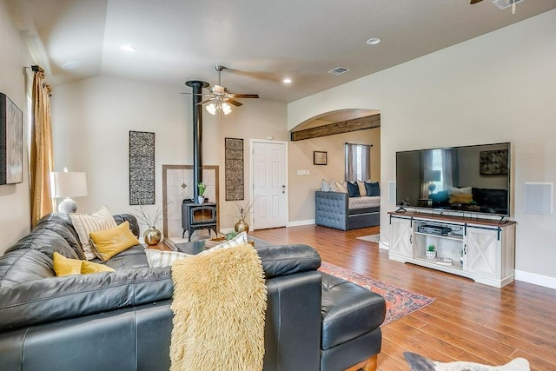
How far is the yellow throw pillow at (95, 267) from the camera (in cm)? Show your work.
Opposite edges: (80, 270), (114, 270)
True span ≈ 18.7 cm
Span in the image = 114 - 80 = 34 px
Focal length ≈ 300 px
Distance from the camera = focal length * true span / span in the image = 300 * 18.7 / 34 = 165.0 cm
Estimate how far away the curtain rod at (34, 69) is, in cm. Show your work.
Opposite edges: (25, 68), (42, 68)
True span ≈ 18.9 cm
Span in the image = 42 - 25 = 17 px
Distance from the camera = focal length * true span / span in the image = 300 * 18.9 / 17 = 333.5 cm
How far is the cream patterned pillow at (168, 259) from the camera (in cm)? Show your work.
Opposite edges: (146, 255), (191, 255)
True span ≈ 24.4 cm
Span in the image = 191 - 146 = 45 px
Distance from the camera = focal length * true span / span in the image = 300 * 24.4 / 45 = 162.7 cm
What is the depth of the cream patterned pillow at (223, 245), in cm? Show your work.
Opposite edges: (197, 254), (247, 241)
True span ≈ 29.4 cm
Span in the image = sqrt((247 - 197)^2 + (254 - 241)^2) = 52 px
Distance from the camera = focal length * true span / span in the image = 300 * 29.4 / 52 = 169.6 cm
